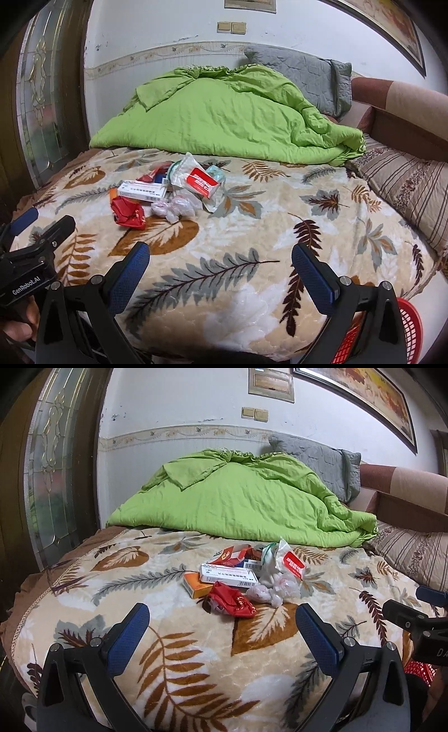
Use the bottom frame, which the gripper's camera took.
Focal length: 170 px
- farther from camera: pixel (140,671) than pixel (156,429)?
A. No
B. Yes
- A.
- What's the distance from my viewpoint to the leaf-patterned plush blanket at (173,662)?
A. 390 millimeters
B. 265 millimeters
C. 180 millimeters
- C.
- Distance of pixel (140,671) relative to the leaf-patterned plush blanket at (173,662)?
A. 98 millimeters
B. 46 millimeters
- B.
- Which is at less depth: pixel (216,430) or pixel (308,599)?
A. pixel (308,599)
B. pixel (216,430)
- A.
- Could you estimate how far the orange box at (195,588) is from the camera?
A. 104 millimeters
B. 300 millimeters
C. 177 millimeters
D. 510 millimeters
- B.
